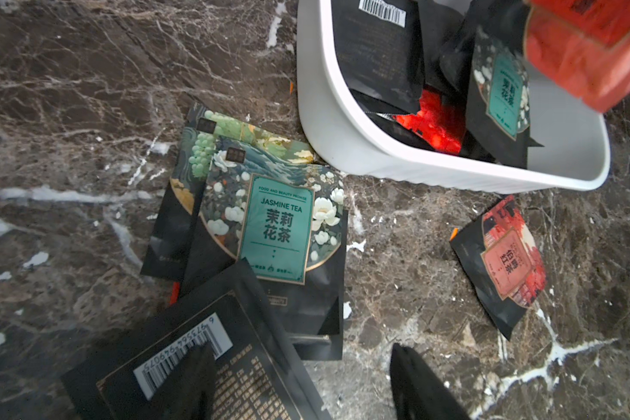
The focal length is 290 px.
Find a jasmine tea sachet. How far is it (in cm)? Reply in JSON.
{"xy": [277, 230], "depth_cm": 15.2}
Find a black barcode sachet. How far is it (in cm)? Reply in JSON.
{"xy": [256, 396], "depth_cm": 13.0}
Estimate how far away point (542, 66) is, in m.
0.179
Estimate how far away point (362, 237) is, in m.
0.193
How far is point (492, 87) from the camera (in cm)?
19.5
